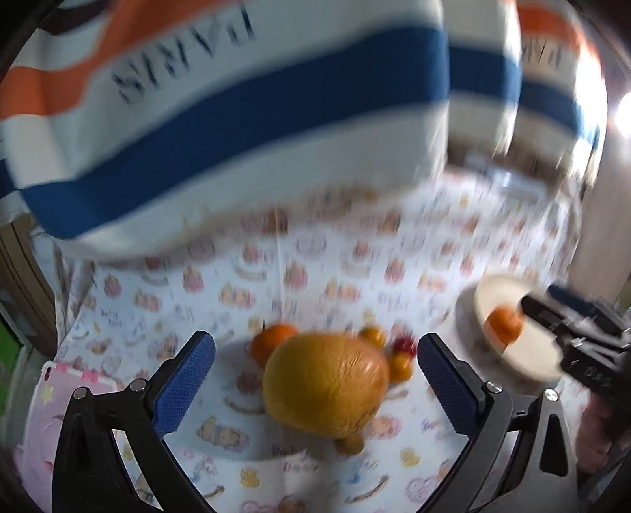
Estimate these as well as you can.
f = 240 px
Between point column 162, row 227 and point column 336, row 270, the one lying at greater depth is point column 336, row 270.
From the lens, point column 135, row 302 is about 10.4 inches away.
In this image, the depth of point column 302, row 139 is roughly 6.2 inches.
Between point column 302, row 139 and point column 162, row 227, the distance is 5.3 inches.
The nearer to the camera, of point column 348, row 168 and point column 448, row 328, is point column 348, row 168.
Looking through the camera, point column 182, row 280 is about 10.8 inches away.
